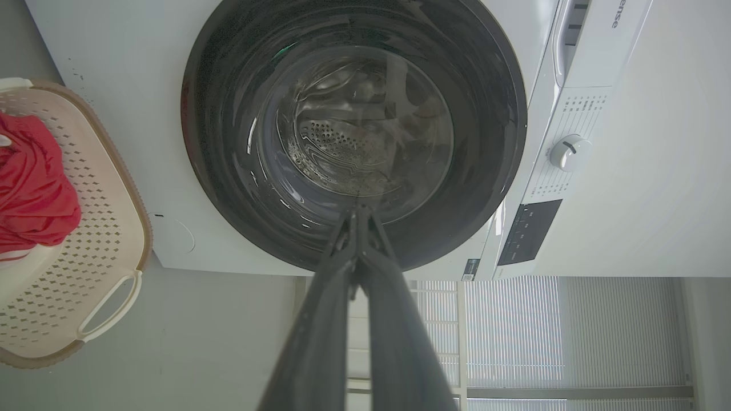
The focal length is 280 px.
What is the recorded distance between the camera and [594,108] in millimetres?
405

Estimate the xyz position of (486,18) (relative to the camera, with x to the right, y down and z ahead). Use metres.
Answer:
(0.143, -0.210, 0.320)

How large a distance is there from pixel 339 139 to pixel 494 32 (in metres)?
0.27

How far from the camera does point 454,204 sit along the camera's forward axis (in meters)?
0.46

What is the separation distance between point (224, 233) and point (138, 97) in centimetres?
27.4

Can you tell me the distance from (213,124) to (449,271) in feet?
1.65

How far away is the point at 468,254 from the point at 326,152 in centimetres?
33.7

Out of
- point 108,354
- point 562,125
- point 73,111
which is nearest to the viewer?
point 73,111

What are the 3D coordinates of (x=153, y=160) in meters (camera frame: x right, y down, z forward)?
(-0.367, -0.065, 0.477)

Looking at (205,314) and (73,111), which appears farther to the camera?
(205,314)

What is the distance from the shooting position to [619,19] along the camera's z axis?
1.110 ft

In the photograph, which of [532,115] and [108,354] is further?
[108,354]

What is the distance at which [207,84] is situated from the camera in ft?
1.24

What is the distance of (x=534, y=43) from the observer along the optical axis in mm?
353

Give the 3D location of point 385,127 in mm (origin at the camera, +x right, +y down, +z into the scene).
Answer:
(35, -115, 460)

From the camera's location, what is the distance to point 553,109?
401 mm

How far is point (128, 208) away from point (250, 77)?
0.937 feet

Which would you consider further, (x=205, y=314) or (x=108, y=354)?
(x=205, y=314)

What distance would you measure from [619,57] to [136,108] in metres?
0.72

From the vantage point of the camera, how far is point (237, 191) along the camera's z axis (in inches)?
18.12

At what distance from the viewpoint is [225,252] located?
0.59 metres

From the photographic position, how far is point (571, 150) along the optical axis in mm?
421

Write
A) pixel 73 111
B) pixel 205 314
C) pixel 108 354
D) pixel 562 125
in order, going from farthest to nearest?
pixel 205 314 → pixel 108 354 → pixel 562 125 → pixel 73 111
